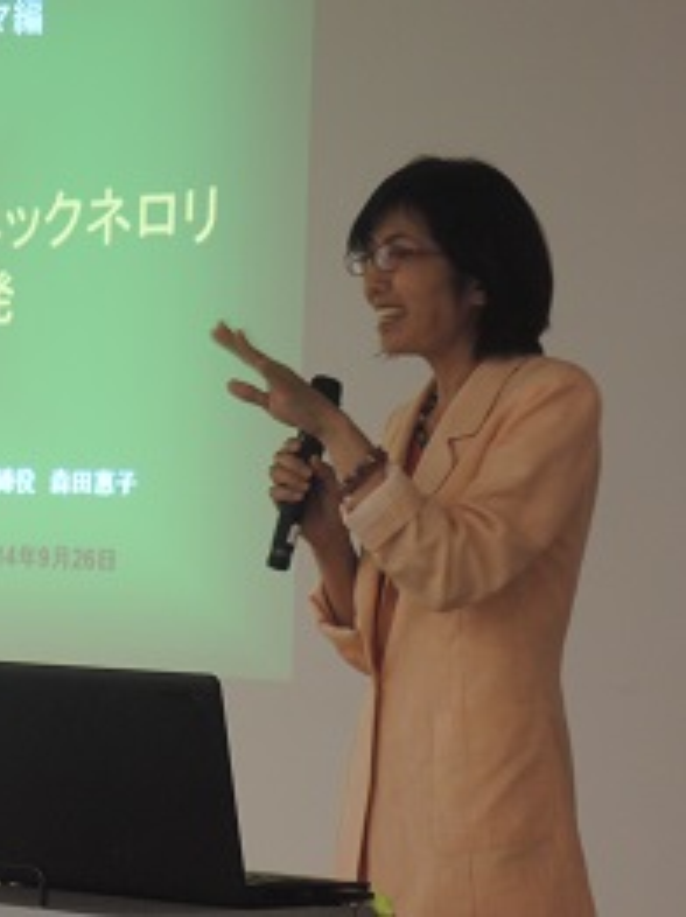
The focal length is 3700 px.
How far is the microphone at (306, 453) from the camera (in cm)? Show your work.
Edges: (330, 375), (278, 571)
True size across the line of sight ≈ 22.8 cm
Size in pixels = √((330 − 278)² + (571 − 375)²) = 203 px
Distance from the camera = focal length × true size / size in pixels = 3700 × 22.8 / 203 = 415.6 cm
